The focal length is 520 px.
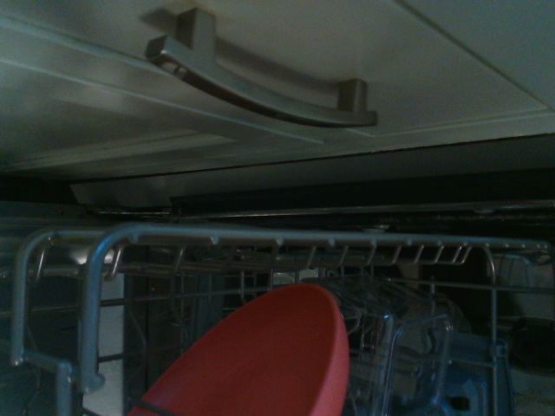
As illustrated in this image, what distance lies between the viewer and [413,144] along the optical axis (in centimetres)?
42.5

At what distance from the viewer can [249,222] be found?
642 millimetres

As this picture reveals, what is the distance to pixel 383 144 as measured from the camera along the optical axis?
1.385 feet

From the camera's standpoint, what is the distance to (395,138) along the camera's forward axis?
0.396m

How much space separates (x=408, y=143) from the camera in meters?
0.421

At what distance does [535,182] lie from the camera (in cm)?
40.8

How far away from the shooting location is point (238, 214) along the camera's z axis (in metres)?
0.640

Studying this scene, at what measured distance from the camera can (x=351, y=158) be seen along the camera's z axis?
0.490 m

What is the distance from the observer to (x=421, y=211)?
49.5 centimetres
